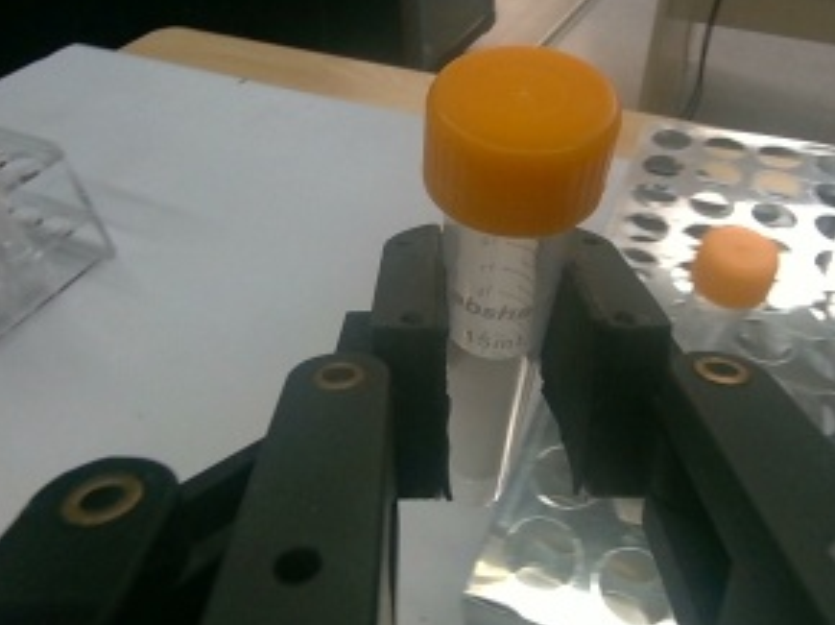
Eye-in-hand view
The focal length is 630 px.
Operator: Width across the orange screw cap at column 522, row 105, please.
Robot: 1.9 centimeters
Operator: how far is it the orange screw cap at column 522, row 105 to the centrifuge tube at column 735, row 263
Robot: 10.8 centimeters
